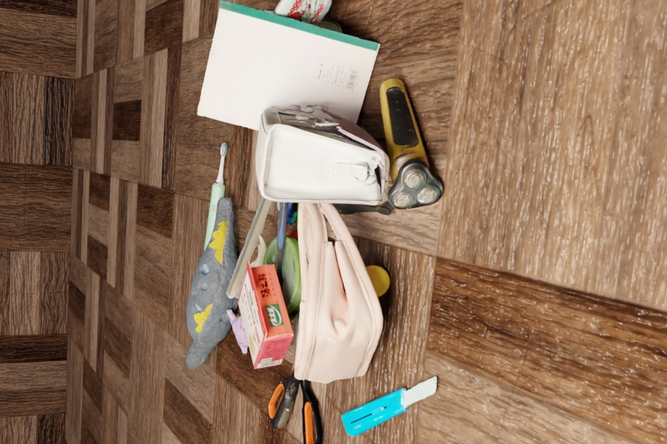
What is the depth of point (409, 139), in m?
0.831
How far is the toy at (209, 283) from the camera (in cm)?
138.0
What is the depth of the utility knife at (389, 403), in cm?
92.1
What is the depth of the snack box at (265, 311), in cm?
103.7
